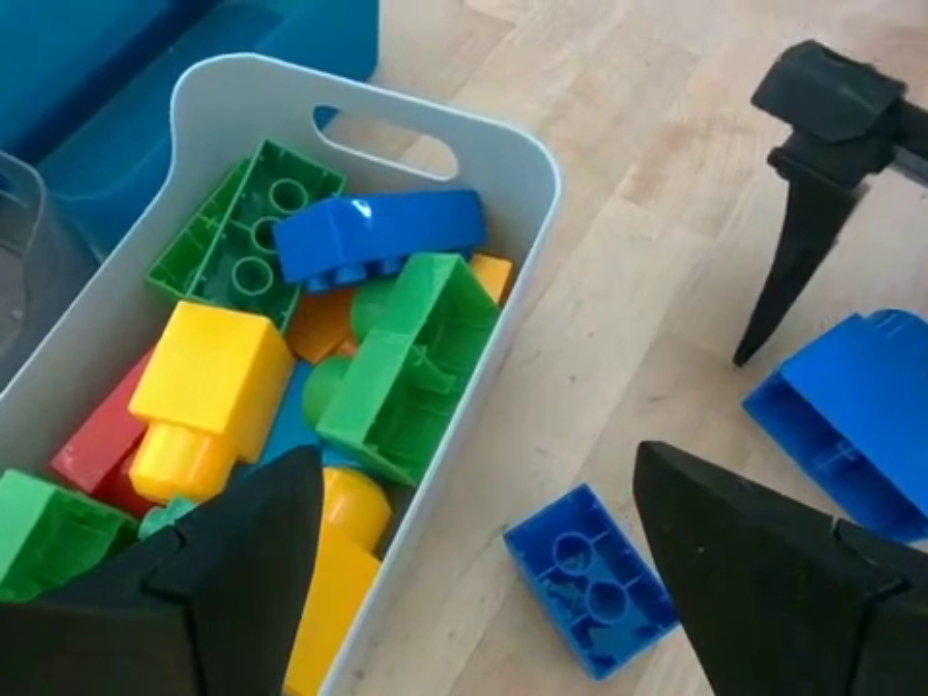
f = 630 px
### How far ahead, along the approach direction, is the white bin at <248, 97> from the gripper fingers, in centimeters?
13.9 centimeters

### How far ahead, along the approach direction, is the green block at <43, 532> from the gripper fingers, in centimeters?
4.2 centimeters

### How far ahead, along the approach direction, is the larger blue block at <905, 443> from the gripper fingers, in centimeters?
7.1 centimeters

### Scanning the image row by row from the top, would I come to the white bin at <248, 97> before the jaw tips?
Yes

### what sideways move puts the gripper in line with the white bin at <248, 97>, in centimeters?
6.9 centimeters left

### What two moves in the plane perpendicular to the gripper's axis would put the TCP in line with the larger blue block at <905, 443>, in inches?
5.4 inches right; 1.3 inches down

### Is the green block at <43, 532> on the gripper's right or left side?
Left

